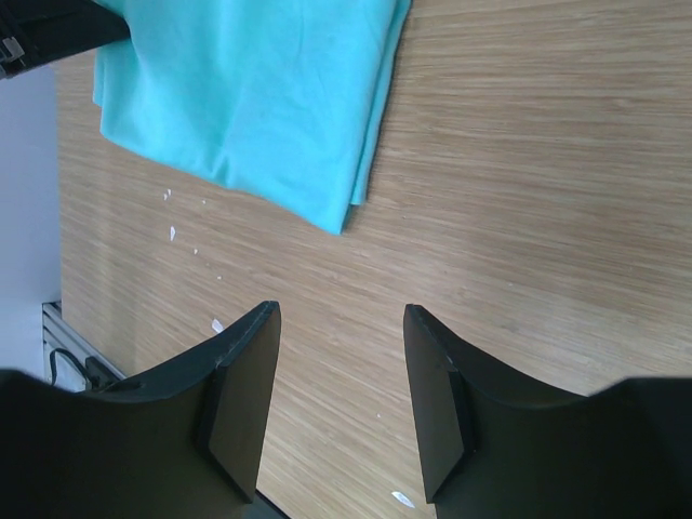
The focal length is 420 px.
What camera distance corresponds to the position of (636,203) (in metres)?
0.199

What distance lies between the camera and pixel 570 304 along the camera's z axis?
0.222 m

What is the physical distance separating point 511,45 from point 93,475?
0.836 ft

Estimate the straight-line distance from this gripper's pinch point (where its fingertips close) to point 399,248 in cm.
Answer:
14.1

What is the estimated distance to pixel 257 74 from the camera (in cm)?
30.8

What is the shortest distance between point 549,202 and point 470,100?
7.4 centimetres

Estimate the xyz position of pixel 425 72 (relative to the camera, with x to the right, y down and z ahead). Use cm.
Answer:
(4.8, -11.4, 25.8)

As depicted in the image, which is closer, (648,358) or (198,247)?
(648,358)

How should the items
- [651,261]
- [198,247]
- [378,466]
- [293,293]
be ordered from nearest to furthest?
1. [651,261]
2. [378,466]
3. [293,293]
4. [198,247]

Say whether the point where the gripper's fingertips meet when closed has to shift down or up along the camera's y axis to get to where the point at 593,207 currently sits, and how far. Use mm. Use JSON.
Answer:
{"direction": "up", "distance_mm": 44}

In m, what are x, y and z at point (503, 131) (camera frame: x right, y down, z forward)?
(0.086, -0.071, 0.234)

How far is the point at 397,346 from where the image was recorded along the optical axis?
29.3 centimetres

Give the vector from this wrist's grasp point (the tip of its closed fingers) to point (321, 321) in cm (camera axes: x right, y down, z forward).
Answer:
(-1.8, 3.1, 18.6)

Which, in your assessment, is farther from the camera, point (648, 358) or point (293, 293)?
point (293, 293)

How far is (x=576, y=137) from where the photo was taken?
0.212 meters

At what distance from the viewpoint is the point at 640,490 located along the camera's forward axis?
35 mm

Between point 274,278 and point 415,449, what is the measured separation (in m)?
0.175

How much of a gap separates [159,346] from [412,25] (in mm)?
440

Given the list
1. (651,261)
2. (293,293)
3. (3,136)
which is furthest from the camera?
(3,136)

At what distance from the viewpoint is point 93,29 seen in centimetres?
28.5

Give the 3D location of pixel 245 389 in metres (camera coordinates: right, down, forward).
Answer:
(-0.024, 0.031, 0.100)

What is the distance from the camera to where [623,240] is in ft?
0.669

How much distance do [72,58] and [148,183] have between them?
25.8cm

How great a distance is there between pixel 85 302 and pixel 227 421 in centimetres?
66.5

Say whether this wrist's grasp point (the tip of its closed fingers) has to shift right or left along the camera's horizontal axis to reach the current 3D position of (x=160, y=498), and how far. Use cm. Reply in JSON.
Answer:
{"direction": "left", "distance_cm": 2.6}

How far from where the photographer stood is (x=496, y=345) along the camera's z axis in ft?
0.817

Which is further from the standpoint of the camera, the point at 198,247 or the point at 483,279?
the point at 198,247
